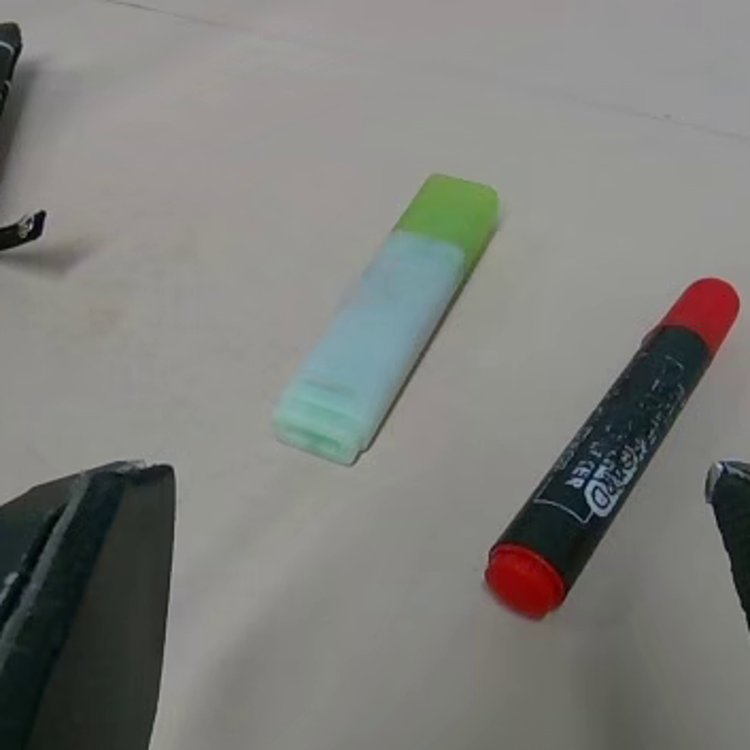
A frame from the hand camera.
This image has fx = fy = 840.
To pick up the marker, how wide is it across, in cm? Answer: 1.7
How far off is the marker from whoever took this picture, in cm? Answer: 18.9
